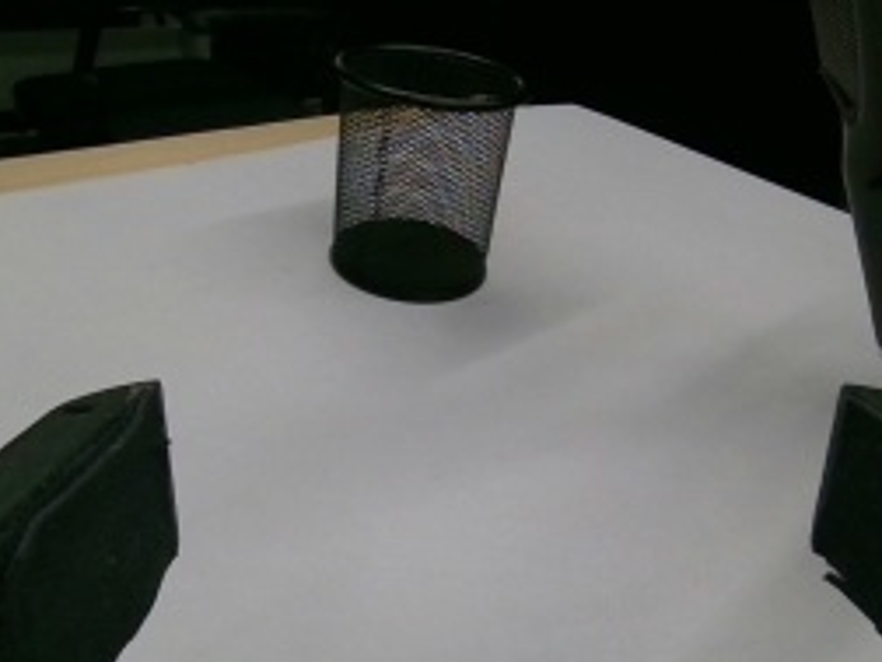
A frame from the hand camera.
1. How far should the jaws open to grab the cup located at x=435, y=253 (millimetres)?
77 millimetres
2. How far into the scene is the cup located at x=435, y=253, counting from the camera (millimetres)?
365 millimetres
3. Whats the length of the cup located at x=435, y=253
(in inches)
5.1 inches
